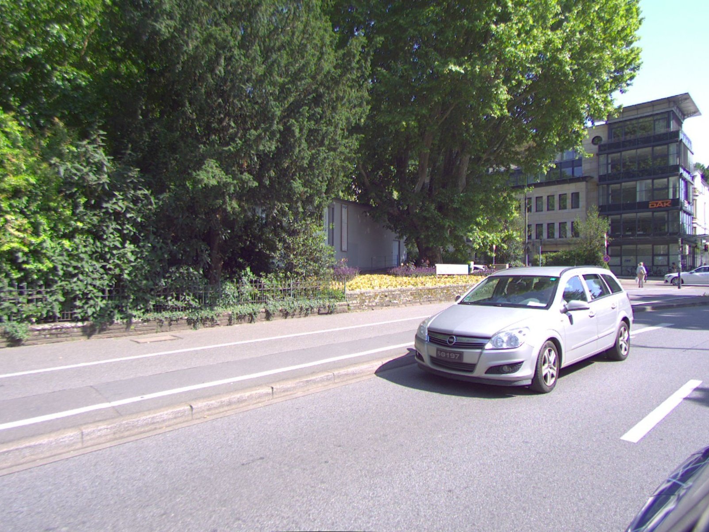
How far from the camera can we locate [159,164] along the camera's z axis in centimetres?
955

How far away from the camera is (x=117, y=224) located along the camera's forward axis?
821 cm

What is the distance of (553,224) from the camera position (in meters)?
60.0

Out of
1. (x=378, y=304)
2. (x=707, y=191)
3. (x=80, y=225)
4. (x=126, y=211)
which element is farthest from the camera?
(x=707, y=191)

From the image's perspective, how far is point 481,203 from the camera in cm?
2966

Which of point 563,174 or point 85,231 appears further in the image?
point 563,174

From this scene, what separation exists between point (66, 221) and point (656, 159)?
54.9 metres

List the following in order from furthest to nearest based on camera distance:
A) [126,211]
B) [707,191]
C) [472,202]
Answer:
[707,191], [472,202], [126,211]

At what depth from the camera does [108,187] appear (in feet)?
27.9

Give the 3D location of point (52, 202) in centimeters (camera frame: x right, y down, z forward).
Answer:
(-528, -106, 738)

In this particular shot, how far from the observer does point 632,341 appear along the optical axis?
8.97m

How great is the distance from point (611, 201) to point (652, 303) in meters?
40.0

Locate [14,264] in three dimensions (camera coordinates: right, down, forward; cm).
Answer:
(-590, -3, 728)

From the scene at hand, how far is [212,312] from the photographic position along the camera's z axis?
950 cm

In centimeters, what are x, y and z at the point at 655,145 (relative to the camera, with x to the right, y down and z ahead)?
(3137, -1214, 4796)

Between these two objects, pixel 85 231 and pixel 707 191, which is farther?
pixel 707 191

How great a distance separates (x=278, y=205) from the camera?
39.0 ft

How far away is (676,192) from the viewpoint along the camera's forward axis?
171 ft

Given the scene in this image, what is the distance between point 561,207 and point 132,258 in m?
54.9

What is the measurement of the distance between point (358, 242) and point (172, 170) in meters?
23.4

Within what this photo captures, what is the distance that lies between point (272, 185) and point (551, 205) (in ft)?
175

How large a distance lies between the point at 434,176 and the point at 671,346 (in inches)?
1110
